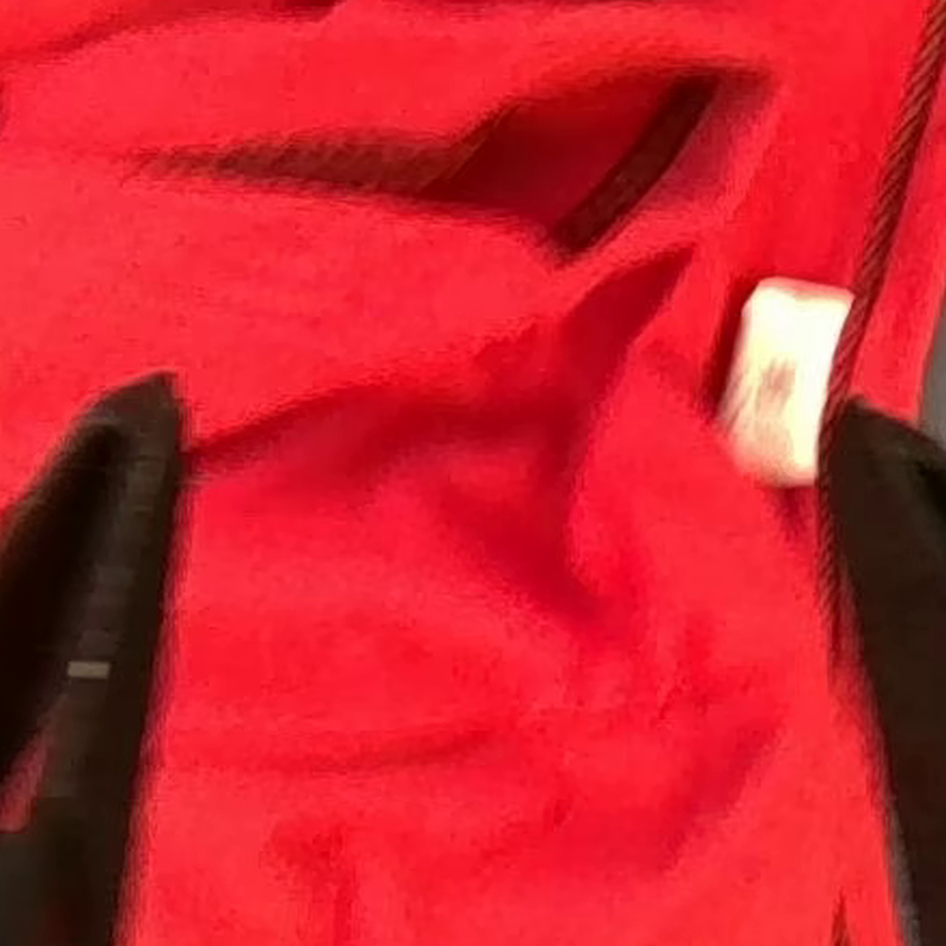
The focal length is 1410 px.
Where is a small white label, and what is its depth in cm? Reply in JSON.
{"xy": [787, 376], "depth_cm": 19.4}
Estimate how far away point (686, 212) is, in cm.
18.5
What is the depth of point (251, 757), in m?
0.193
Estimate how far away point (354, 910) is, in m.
0.200
